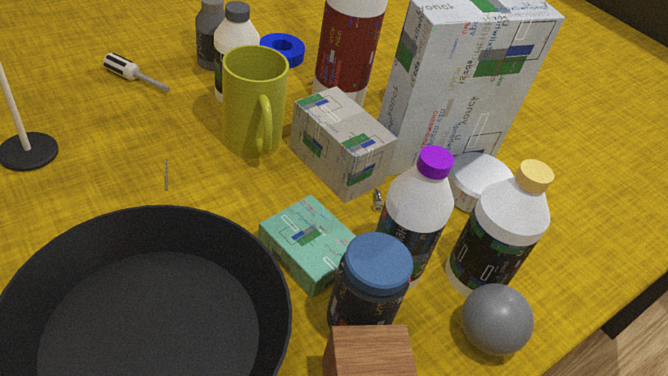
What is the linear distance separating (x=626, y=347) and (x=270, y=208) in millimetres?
1217

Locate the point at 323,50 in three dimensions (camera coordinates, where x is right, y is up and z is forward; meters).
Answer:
(-0.013, 0.178, 0.675)

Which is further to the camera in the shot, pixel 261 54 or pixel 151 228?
pixel 261 54

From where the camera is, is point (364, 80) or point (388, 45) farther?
point (388, 45)

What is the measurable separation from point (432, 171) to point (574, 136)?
1.459 feet

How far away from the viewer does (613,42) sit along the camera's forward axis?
1022mm

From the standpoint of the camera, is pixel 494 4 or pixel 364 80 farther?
pixel 364 80

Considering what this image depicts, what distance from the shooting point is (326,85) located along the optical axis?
2.305ft

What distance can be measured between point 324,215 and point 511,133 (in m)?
0.352

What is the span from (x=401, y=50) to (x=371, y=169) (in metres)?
0.137

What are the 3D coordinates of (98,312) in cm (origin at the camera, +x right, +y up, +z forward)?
(-21.4, -11.2, 47.3)

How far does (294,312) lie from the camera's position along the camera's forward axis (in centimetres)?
50.7

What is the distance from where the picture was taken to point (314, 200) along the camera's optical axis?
574mm

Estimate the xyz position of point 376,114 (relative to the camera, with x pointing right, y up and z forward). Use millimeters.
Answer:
(60, 105, 746)

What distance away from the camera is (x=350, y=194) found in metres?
0.610

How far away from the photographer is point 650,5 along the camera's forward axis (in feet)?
3.415

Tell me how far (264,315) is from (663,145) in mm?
677

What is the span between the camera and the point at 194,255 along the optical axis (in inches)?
20.87

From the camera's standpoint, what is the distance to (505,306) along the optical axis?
469 mm

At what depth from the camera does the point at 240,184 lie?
612mm

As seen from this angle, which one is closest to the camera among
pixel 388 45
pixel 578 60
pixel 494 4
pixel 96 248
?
pixel 96 248

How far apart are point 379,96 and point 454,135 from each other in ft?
0.555

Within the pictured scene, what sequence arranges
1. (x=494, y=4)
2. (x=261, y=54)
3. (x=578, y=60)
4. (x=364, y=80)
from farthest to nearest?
1. (x=578, y=60)
2. (x=364, y=80)
3. (x=261, y=54)
4. (x=494, y=4)
